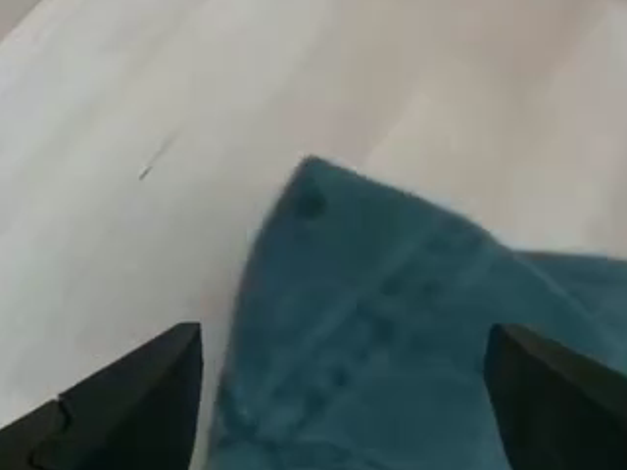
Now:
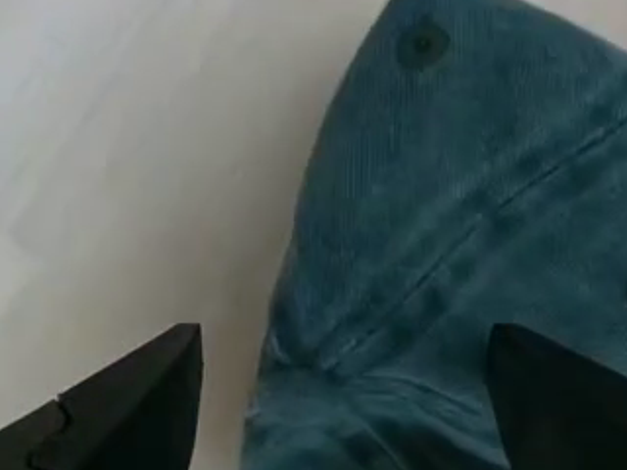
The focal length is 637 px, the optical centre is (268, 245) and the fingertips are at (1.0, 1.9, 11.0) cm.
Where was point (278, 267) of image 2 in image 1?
[221, 366]
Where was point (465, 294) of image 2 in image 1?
[363, 375]
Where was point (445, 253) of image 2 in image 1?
[344, 345]
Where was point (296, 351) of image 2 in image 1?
[239, 425]
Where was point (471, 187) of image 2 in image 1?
[355, 297]
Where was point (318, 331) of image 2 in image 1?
[255, 406]
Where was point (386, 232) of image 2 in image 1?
[298, 330]
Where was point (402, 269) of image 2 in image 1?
[313, 357]
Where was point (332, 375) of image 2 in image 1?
[269, 443]
